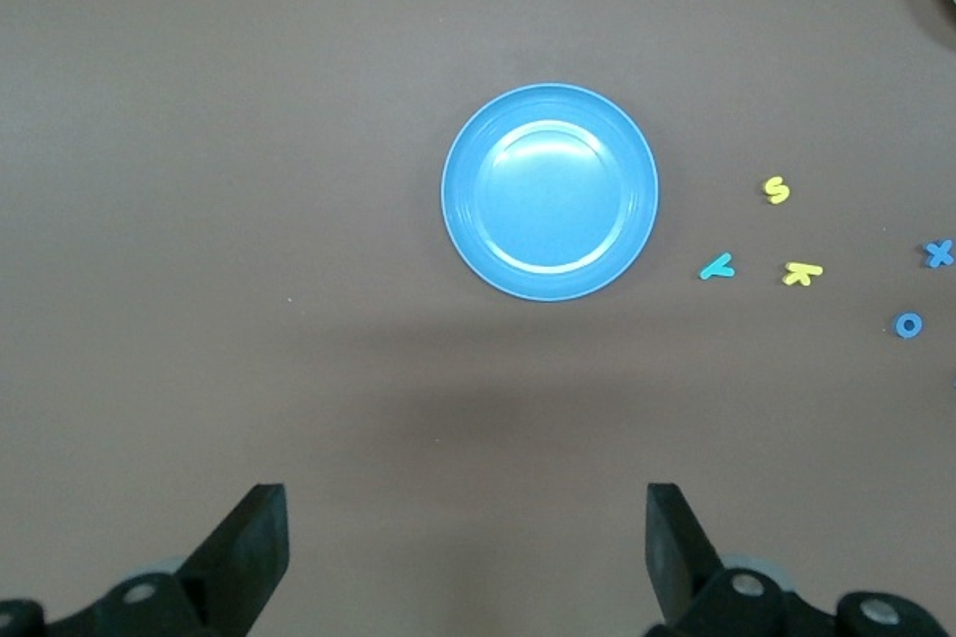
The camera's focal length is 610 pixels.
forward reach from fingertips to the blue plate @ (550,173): 0.418 metres
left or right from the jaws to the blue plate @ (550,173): right
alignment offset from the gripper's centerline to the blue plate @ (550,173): right: 0.050 metres; up: 0.114 metres
